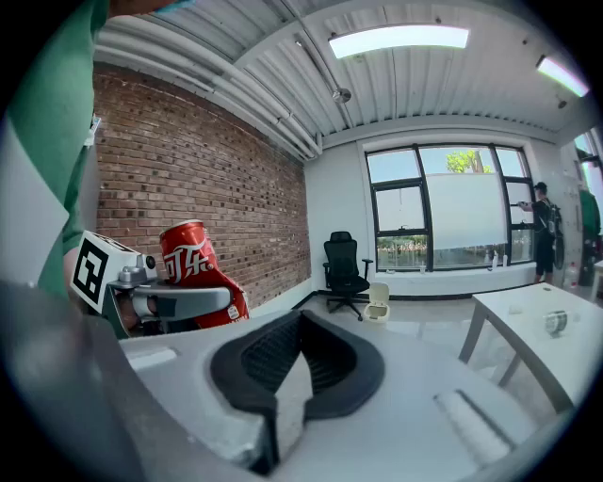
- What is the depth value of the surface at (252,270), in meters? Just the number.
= 1.44
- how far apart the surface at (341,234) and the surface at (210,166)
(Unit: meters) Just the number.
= 1.85
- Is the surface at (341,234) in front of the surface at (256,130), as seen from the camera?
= no
